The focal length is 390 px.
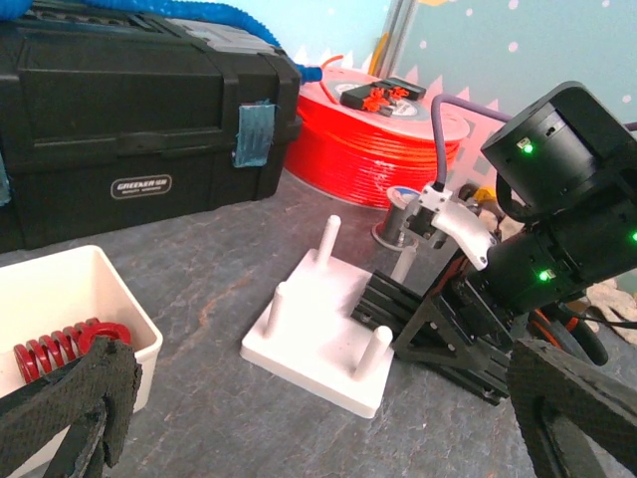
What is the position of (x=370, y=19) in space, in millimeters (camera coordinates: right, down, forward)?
(91, -442, 760)

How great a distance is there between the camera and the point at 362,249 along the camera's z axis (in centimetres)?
49.7

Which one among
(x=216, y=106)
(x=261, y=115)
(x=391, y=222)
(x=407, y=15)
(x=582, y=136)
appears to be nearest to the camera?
(x=582, y=136)

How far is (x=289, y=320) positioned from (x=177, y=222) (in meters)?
0.197

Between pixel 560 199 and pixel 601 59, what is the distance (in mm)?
510

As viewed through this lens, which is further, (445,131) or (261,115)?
(445,131)

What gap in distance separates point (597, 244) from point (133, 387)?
262 mm

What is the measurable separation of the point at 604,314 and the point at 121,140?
591 millimetres

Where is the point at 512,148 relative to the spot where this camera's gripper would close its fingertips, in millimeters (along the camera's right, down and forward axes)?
(118, -94, 149)

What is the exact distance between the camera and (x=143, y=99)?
34.3 centimetres

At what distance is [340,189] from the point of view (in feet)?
1.894

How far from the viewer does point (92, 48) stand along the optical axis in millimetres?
315

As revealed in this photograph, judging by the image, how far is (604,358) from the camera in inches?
15.99

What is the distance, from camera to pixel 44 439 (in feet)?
0.219

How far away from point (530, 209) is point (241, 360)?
0.814ft

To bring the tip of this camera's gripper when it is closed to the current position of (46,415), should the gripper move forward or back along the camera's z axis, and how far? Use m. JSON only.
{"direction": "back", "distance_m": 0.028}

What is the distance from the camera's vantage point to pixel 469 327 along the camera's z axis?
0.970 ft

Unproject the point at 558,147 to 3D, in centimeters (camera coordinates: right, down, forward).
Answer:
(14.3, -5.8, 23.4)

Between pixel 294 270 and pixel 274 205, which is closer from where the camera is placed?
pixel 294 270

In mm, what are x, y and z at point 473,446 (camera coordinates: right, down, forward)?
(118, 161, 305)

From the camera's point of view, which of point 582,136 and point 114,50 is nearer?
point 582,136

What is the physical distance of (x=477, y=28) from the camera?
69.3cm

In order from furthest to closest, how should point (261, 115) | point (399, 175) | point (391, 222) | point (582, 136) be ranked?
point (399, 175)
point (391, 222)
point (261, 115)
point (582, 136)

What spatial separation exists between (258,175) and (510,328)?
1.128 feet

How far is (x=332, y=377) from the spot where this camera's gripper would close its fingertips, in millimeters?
229

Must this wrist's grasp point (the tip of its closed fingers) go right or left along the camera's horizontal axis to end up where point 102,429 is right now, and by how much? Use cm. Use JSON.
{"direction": "left", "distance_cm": 4.9}

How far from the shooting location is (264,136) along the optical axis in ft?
1.465
